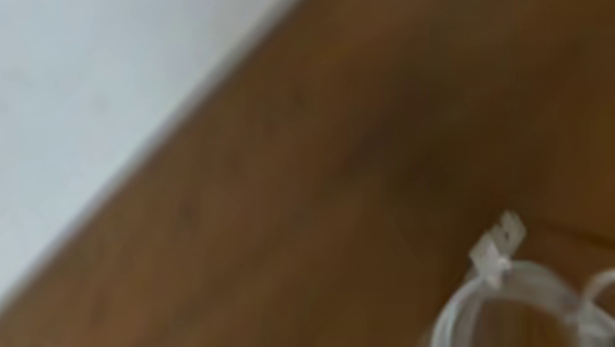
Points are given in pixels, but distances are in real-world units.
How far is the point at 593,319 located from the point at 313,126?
0.546 ft

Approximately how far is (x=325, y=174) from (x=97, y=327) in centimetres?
14.9

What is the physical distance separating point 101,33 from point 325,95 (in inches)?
4.66

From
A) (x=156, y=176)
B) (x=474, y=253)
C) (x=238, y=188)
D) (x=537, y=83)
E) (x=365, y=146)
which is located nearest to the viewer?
(x=474, y=253)

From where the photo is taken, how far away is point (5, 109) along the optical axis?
31.3 centimetres

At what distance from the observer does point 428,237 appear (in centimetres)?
29.9

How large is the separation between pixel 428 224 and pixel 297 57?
0.428 feet

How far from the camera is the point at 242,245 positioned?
13.28 inches

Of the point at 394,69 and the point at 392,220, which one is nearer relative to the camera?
the point at 392,220

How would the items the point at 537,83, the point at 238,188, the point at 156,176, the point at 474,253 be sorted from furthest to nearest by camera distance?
the point at 156,176 > the point at 238,188 > the point at 537,83 > the point at 474,253

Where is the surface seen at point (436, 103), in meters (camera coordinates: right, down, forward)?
(0.064, -0.034, 0.325)

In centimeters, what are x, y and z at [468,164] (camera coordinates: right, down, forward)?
(7.5, -0.4, 30.5)

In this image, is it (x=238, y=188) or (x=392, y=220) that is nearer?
(x=392, y=220)

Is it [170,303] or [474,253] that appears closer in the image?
[474,253]

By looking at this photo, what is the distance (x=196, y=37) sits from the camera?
360 millimetres

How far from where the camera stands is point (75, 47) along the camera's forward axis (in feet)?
1.04

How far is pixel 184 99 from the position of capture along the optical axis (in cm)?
38.2

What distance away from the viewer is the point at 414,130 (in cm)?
32.4

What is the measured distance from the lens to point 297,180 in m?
0.34

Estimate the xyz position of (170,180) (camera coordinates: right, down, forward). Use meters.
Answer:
(-0.078, 0.004, 0.375)

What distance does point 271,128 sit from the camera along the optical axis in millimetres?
361

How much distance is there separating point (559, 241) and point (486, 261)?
31mm

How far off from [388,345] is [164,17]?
198 mm
